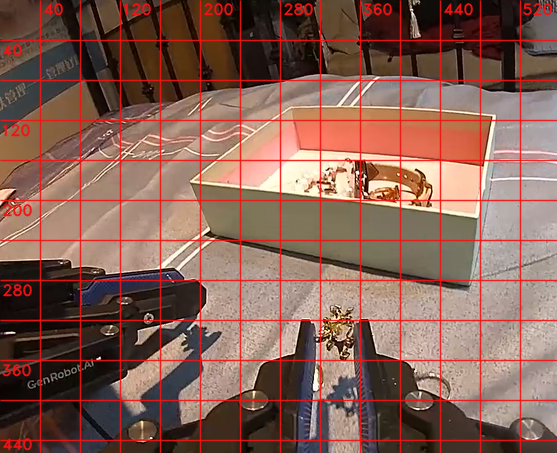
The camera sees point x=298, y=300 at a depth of twenty-one centimetres.
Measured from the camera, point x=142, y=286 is seventeen centimetres away.
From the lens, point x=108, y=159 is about fifty-five centimetres away.
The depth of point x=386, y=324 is seventeen centimetres.
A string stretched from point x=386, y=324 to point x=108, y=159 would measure fifty-two centimetres.
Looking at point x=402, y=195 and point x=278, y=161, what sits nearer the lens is point x=402, y=195.
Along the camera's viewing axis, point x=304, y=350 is ten centimetres out.
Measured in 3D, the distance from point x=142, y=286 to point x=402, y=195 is twenty centimetres.
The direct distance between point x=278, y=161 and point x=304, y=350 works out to twenty-seven centimetres.
